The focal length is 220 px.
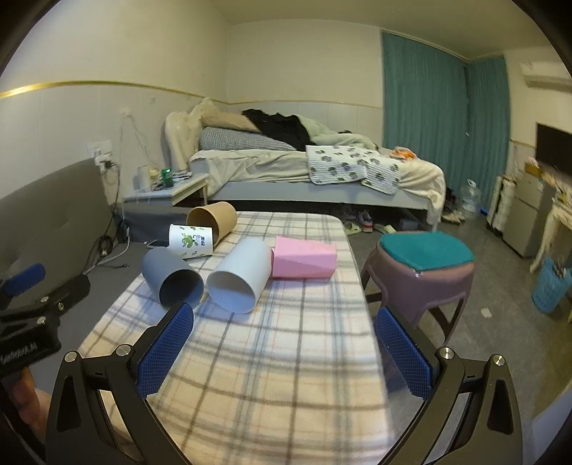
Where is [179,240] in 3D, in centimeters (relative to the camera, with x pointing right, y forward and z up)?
(-19.3, 36.7, 0.0)

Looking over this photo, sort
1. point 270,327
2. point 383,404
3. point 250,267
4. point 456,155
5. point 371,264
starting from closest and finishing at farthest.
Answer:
point 383,404
point 270,327
point 250,267
point 371,264
point 456,155

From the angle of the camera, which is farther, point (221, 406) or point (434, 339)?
point (434, 339)

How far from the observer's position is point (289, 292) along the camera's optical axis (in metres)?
0.327

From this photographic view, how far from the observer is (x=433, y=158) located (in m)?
2.598

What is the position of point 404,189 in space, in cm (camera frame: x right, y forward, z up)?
(86.2, 140.5, 37.2)

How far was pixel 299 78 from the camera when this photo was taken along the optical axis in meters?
2.323

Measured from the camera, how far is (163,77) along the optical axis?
3.764 ft

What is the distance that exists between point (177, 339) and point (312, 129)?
2052 mm

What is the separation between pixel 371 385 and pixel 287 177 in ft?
4.694

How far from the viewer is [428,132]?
2.438 m

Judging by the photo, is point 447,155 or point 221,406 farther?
point 447,155

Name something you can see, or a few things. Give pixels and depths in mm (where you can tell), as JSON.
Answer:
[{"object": "printed white paper cup", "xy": [191, 241], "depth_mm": 377}, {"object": "pink faceted cup", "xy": [304, 263], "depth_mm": 328}, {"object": "grey cup", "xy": [171, 281]}, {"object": "bed", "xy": [304, 171], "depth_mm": 1473}, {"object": "teal cushion", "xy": [425, 264], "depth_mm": 457}, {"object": "brown paper cup", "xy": [212, 218], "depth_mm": 445}]

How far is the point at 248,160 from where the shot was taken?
1.476 metres

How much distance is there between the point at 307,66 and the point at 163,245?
281.4 cm

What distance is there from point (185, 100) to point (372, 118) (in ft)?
7.583

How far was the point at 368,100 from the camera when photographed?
2.375m

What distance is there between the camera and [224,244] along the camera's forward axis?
1.509 feet
